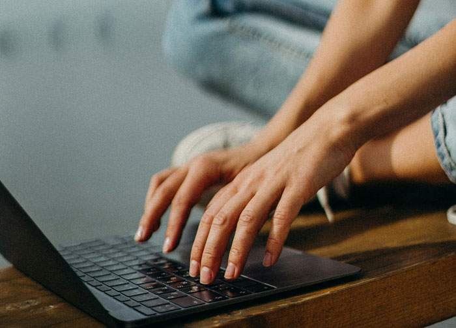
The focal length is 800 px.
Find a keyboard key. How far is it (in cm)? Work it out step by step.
Pixel: (209, 296)
Endpoints: (191, 294), (227, 298)
Apparent span = sqrt((227 - 191)^2 + (298 - 294)^2) = 36 px
Actual span ≈ 2.5 cm
Depth = focal length * actual span / apparent span = 800 * 2.5 / 36 = 55.6 cm
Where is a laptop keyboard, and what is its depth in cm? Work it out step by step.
Pixel: (148, 276)
Endpoints: (60, 253), (273, 288)
Apparent span = sqrt((273 - 60)^2 + (288 - 253)^2) = 216 px
Actual span ≈ 16.6 cm
Depth = focal length * actual span / apparent span = 800 * 16.6 / 216 = 61.5 cm
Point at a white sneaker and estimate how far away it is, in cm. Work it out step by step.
Pixel: (240, 137)
Endpoints: (184, 137), (348, 192)
Apparent span = sqrt((348 - 184)^2 + (192 - 137)^2) = 173 px
Actual span ≈ 20.5 cm
Depth = focal length * actual span / apparent span = 800 * 20.5 / 173 = 94.8 cm
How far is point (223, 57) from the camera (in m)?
1.175
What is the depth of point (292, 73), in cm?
110.1
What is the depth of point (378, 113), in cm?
70.2
